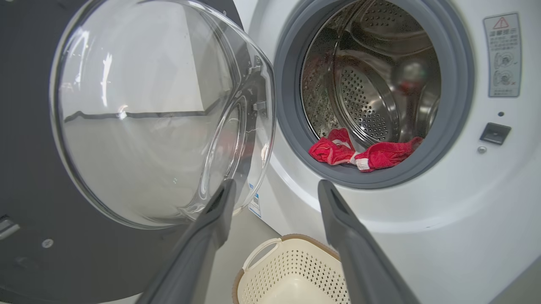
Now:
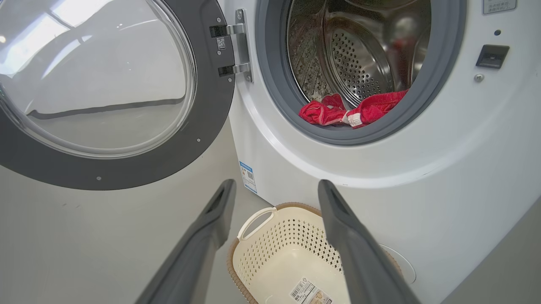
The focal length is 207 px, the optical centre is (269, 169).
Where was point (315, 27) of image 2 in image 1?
[326, 63]
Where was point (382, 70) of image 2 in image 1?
[388, 108]
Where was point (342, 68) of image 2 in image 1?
[350, 101]
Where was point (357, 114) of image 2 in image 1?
[365, 159]
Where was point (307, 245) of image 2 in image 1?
[309, 277]
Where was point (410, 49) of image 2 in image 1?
[416, 92]
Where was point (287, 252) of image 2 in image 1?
[289, 282]
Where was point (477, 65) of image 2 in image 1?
[481, 139]
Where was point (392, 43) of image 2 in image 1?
[399, 84]
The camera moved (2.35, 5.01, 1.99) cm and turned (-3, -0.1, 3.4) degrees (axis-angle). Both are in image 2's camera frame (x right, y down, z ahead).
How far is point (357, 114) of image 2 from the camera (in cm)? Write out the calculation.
Match in image 1: (365, 159)
Lens distortion: small
Without the rotation = (365, 159) rotated by (3, 0.1, -3.4) degrees = (365, 142)
Disparity in y = 142 - 114 = 28 px
Pixels from centre = 142 - 169 = -27 px
Depth = (focal length * move down - pixels from centre * move ahead) / disparity = (207 * 5.01 - (-27) * 1.99) / 28 = (1037.07 - (-53.73)) / 28 = 1090.8 / 28 = 39.0 cm
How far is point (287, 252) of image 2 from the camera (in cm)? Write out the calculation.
Match in image 1: (289, 282)
Lens distortion: small
Without the rotation = (289, 282) rotated by (3, 0.1, -3.4) degrees = (295, 267)
Disparity in y = 267 - 252 = 15 px
Pixels from centre = 267 - 169 = 98 px
Depth = (focal length * move down - pixels from centre * move ahead) / disparity = (207 * 5.01 - 98 * 1.99) / 15 = (1037.07 - 195.02) / 15 = 842.05 / 15 = 56.1 cm
